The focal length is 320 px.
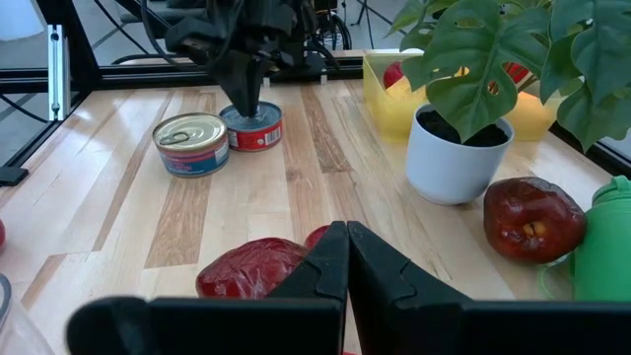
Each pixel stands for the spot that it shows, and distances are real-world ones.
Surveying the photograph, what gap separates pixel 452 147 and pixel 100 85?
59.0 centimetres

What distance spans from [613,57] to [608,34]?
0.049 ft

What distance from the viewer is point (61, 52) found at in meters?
0.489

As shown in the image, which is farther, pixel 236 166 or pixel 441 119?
pixel 236 166

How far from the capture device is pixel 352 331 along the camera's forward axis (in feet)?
0.785

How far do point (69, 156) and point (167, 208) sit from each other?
7.22 inches

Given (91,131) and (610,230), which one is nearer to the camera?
(610,230)

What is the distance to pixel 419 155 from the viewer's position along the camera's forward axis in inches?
12.88

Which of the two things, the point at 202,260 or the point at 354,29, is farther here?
the point at 354,29

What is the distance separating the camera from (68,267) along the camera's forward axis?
0.277 meters

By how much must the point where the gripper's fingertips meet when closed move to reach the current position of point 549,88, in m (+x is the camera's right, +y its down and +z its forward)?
(0.132, -0.074, 0.084)

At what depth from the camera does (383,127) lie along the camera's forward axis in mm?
459

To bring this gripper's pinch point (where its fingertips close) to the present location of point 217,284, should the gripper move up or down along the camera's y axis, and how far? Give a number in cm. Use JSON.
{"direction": "down", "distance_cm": 4.8}

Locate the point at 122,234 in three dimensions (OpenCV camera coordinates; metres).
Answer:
(-0.187, 0.053, 0.309)

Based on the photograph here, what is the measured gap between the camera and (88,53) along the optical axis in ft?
1.739

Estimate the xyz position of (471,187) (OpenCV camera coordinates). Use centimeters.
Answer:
(15.5, 0.9, 31.7)

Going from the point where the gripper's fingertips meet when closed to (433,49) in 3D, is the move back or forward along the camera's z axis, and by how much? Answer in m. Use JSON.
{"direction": "forward", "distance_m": 0.109}

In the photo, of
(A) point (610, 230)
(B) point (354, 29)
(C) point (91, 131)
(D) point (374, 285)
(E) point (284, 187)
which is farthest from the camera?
(B) point (354, 29)

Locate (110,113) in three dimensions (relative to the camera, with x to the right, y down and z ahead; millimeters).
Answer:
(-320, -102, 498)

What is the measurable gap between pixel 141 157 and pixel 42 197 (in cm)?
10.9

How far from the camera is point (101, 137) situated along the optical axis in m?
0.443

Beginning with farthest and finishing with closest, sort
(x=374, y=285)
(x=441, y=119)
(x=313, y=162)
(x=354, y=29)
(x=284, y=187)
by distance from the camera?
1. (x=354, y=29)
2. (x=313, y=162)
3. (x=284, y=187)
4. (x=441, y=119)
5. (x=374, y=285)

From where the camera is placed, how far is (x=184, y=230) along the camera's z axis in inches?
12.41

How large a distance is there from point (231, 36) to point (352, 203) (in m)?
0.235

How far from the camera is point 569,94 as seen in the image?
0.218 m

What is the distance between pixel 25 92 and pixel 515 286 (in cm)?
76.3

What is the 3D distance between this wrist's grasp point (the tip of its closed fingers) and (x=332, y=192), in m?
0.255
